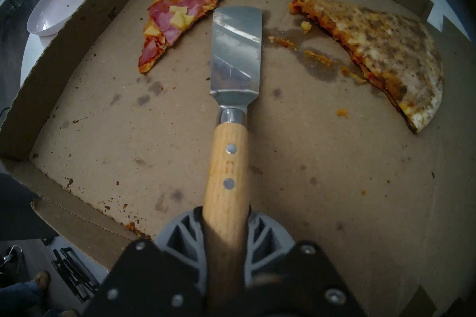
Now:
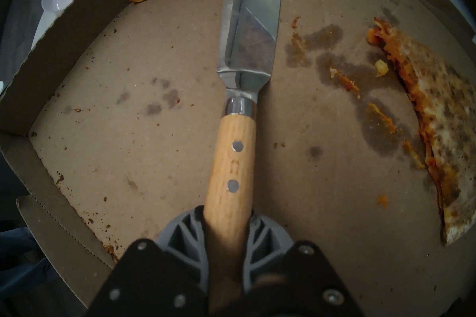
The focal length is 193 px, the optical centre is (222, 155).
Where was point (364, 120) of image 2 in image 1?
[305, 62]
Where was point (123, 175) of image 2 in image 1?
[130, 157]
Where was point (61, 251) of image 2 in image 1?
[84, 238]
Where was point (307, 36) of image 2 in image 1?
hidden
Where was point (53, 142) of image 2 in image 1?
[56, 154]
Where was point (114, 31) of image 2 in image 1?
[94, 55]
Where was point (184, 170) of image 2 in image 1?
[181, 136]
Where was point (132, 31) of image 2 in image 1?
[110, 51]
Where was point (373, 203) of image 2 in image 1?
[335, 116]
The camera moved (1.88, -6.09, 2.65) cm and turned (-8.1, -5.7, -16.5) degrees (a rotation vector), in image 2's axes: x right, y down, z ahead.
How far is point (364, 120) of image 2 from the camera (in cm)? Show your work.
Same point in image 1: (305, 62)
Lens distortion: too large to triangulate
Depth by eye ≈ 13.6 cm
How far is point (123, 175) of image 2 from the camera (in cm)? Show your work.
Same point in image 1: (130, 157)
Lens distortion: small
With the camera's turn undone = (130, 157) rotated by (8.1, 5.7, 16.5) degrees = (158, 107)
Disparity in y = 107 − 175 = -68 px
Pixels from centre = 107 − 155 = -48 px
Depth = (focal length × move down − pixels from centre × move ahead) ÷ disparity = (193 × (-6.09) − (-48) × 2.65) ÷ (-68) = (-1175.37 − (-127.2)) ÷ (-68) = -1048.17 ÷ (-68) = 15.4 cm
